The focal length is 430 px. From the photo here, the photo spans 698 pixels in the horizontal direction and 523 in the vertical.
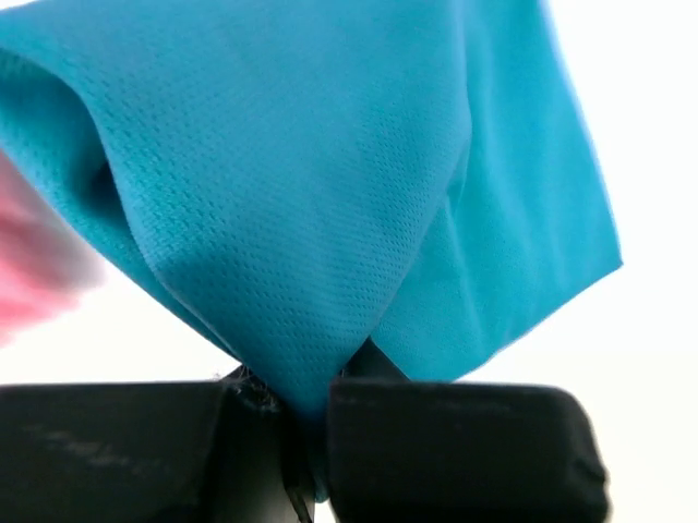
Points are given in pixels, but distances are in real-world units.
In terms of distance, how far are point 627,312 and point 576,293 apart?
0.160ft

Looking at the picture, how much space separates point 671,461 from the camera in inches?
11.42

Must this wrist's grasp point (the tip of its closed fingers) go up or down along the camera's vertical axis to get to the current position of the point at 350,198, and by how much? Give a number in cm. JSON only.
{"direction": "up", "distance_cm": 3.3}

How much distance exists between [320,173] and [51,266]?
196 millimetres

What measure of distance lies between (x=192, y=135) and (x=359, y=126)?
0.05 meters

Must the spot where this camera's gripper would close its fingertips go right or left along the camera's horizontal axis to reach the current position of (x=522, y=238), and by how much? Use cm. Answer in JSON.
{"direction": "right", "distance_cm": 9.1}

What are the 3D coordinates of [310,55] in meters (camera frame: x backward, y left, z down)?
(-0.109, 0.010, -0.054)

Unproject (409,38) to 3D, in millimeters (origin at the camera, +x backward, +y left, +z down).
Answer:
(-135, -19, -72)

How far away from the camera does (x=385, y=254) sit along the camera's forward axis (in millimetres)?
108

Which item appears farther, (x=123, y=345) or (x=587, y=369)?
(x=587, y=369)

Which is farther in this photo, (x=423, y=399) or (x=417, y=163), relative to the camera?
(x=417, y=163)

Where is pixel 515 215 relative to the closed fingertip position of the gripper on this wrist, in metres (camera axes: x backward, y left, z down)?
(-0.055, -0.086, -0.041)

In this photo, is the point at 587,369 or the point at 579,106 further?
the point at 587,369

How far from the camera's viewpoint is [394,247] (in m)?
0.11

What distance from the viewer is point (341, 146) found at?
0.349ft

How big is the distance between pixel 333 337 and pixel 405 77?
0.276 ft

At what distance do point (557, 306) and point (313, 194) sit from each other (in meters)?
0.19

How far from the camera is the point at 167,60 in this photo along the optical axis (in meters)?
0.08

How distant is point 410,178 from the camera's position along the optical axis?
119mm

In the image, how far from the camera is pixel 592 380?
10.59 inches

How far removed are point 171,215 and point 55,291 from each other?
0.648ft

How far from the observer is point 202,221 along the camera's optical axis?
77 millimetres

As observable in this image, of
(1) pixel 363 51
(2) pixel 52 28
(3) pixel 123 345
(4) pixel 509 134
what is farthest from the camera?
(3) pixel 123 345

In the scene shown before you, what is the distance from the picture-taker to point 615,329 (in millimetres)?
262

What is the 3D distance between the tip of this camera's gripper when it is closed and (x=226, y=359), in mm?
121

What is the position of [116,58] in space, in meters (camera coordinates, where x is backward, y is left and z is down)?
(-0.076, 0.042, -0.037)

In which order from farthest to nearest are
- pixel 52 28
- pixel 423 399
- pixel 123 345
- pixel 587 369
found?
1. pixel 587 369
2. pixel 123 345
3. pixel 52 28
4. pixel 423 399
